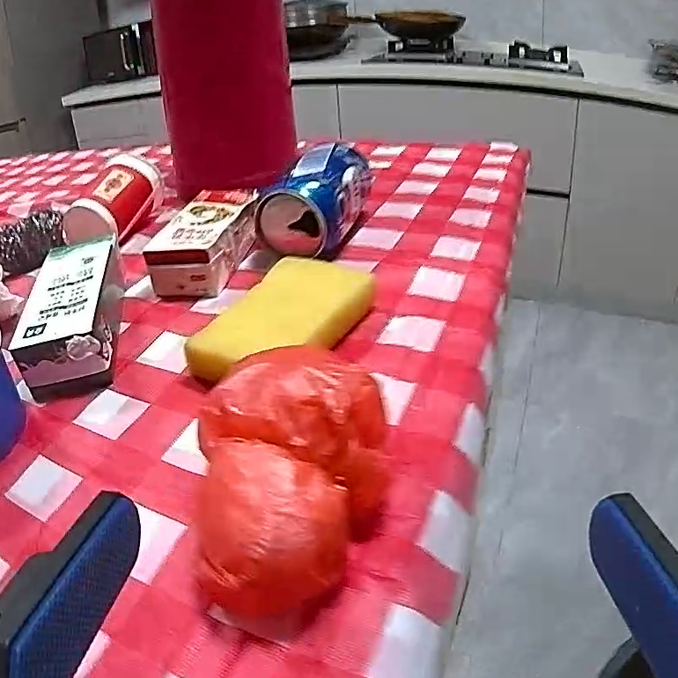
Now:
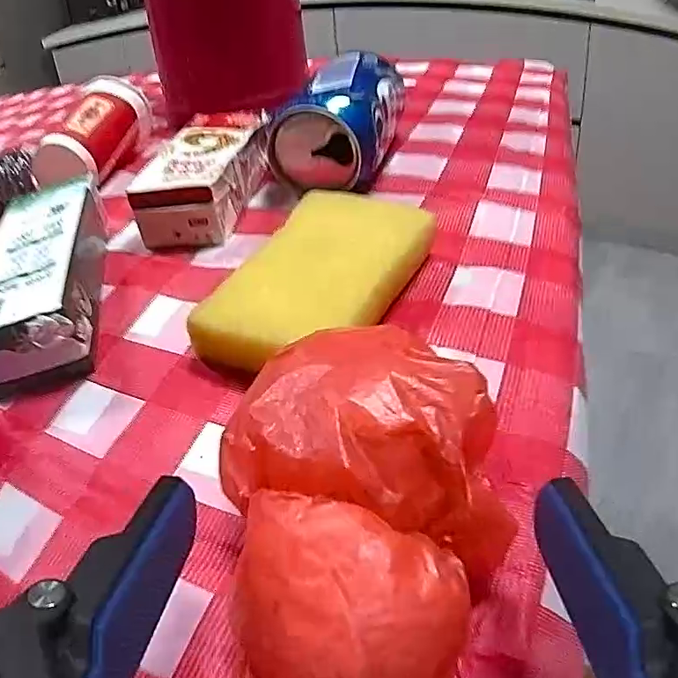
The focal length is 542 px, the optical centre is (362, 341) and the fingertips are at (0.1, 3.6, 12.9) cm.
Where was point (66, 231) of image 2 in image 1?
[95, 277]
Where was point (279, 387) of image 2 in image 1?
[237, 377]
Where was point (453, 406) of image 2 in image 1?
[343, 389]
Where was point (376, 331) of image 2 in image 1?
[304, 346]
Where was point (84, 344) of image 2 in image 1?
[106, 361]
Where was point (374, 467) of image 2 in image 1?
[291, 423]
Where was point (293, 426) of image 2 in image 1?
[242, 397]
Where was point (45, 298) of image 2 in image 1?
[80, 324]
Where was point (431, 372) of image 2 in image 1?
[334, 370]
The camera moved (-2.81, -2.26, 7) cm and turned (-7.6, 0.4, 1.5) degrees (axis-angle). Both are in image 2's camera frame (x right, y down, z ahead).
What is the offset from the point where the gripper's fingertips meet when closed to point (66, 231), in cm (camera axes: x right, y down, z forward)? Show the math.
Match in image 1: (95, 277)
Lens distortion: too large to triangulate
Depth ≈ 22.4 cm
Right of the camera ≈ -13.9 cm
Down from the camera ≈ -5.2 cm
From the fingertips = (right, down, depth) - fingertips = (-13.9, -5.2, 22.4) - (0.1, 3.6, 12.9) = (-14.0, -8.8, 9.5) cm
Would the fingertips close on that exact spot? no
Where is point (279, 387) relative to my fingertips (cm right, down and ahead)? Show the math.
Match in image 1: (237, 377)
Lens distortion: small
Corrected for the turn = (237, 377) rotated by (7.6, -0.4, -1.5) degrees = (233, 308)
Parallax in y = 308 - 387 = -79 px
Pixels from centre = 308 - 341 = -33 px
Depth = (focal length · move down - pixels from centre · move ahead) / parallax = (542 · (-2.26) - (-33) · 7) / (-79) = (-1224.92 - (-231)) / (-79) = -993.92 / (-79) = 12.6 cm
Right of the camera = (x - centre x) · depth / focal length = (279 - 362) · 12.6 / 542 = -1.9 cm
Down from the camera = (y - centre y) · depth / focal length = (387 - 341) · 12.6 / 542 = 1.1 cm
From the fingertips = (right, down, depth) - fingertips = (-1.9, 1.1, 12.6) - (0.1, 3.6, 12.9) = (-2.0, -2.5, -0.3) cm
Would the fingertips close on that exact spot? no
